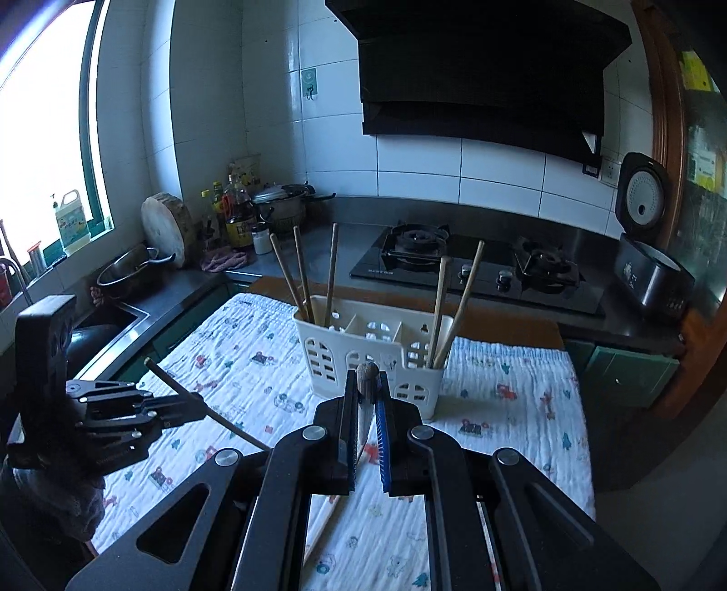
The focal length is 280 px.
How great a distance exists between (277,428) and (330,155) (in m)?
1.08

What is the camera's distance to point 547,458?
287 millimetres

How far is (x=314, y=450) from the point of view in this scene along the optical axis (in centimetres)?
7.2

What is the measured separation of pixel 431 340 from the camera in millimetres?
296

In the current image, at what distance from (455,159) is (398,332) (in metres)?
0.87

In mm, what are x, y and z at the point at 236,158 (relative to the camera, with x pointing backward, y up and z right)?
(-1085, 713, -596)

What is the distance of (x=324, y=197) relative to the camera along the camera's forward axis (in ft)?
3.52

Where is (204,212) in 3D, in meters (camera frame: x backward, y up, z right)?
(-0.985, 0.405, -0.658)

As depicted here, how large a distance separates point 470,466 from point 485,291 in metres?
0.70

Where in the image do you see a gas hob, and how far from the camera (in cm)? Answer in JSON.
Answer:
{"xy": [476, 267], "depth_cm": 27.2}

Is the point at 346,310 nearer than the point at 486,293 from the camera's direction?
Yes

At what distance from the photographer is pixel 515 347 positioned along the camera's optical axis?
1.569ft

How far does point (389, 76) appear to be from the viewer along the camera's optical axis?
0.72 metres

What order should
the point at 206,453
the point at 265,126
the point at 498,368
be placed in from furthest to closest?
1. the point at 265,126
2. the point at 498,368
3. the point at 206,453

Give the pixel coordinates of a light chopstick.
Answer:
[366,375]

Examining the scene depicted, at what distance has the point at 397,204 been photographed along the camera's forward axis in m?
1.07

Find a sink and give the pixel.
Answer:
[104,323]

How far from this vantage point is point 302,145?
41.80 inches

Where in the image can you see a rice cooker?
[650,267]

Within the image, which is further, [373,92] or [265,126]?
[265,126]

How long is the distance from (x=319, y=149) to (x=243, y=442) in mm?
1131
